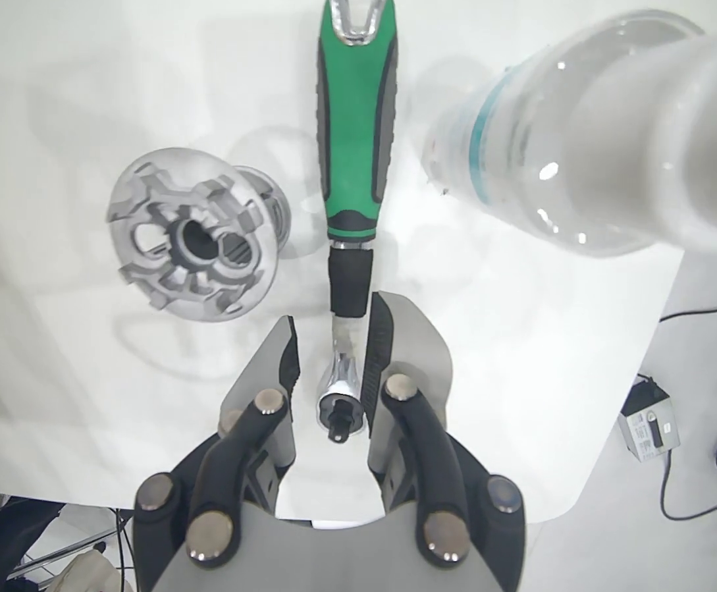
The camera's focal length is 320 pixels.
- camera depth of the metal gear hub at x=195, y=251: 108 mm
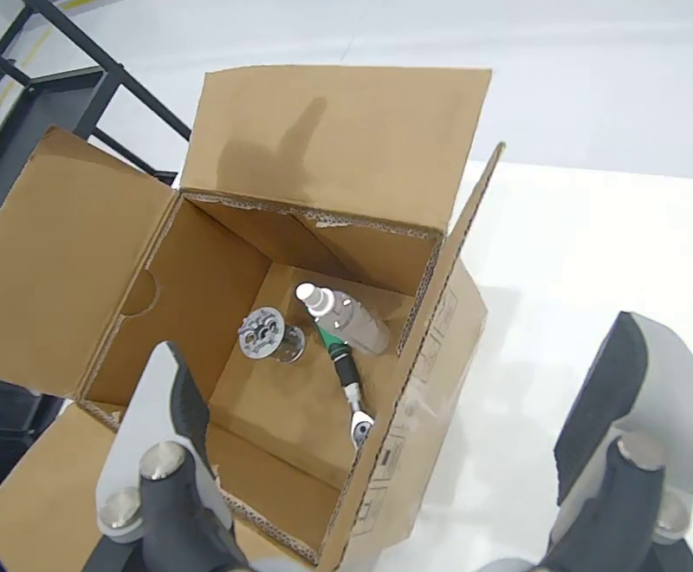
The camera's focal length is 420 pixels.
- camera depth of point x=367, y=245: 373 mm
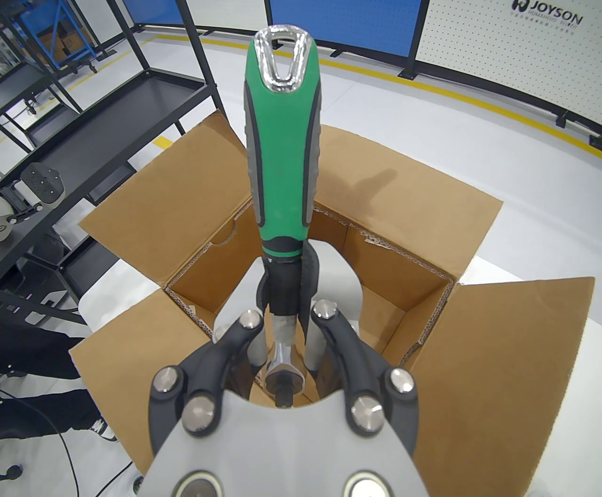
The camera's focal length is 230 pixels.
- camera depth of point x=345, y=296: 91 mm
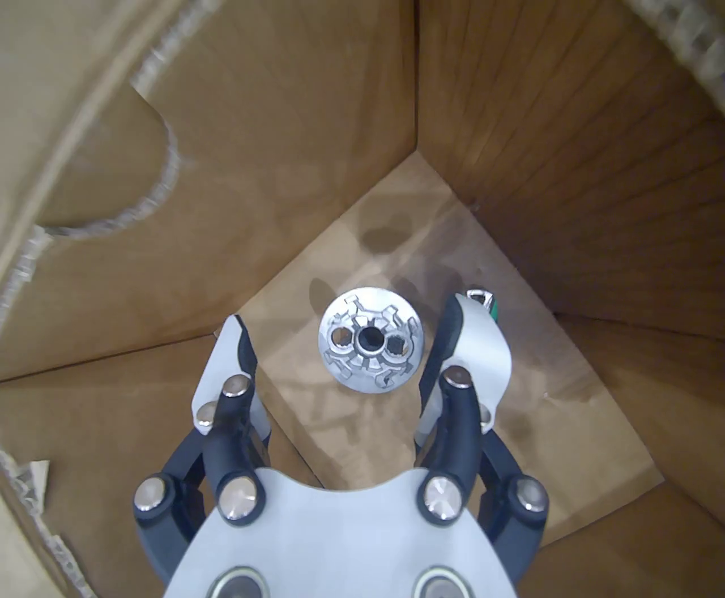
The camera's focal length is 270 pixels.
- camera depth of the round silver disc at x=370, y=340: 157 mm
